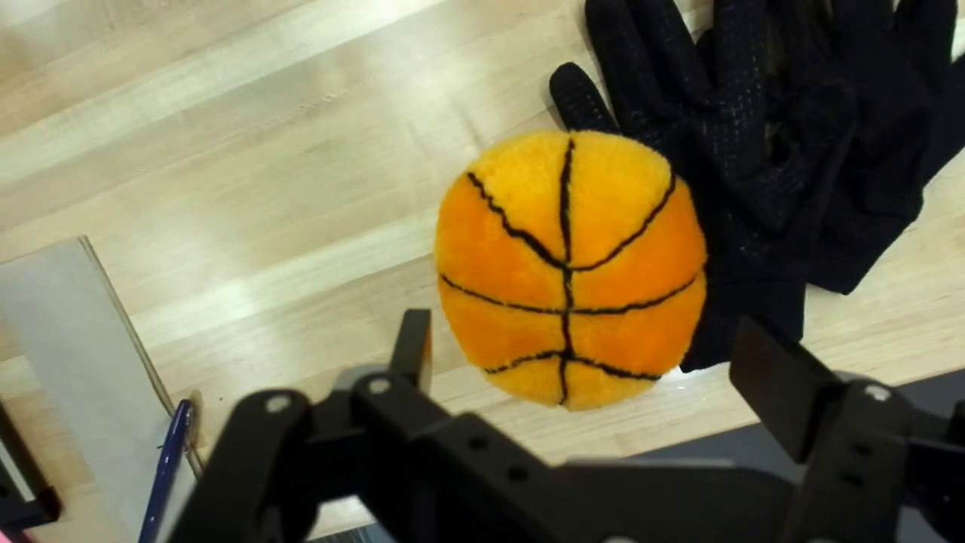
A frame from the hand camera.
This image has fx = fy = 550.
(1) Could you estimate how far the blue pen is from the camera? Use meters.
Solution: around 0.374 m
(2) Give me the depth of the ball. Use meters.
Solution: around 0.223 m
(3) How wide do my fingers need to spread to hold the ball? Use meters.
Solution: around 0.119 m
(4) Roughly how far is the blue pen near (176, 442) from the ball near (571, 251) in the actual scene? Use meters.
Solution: around 0.312 m
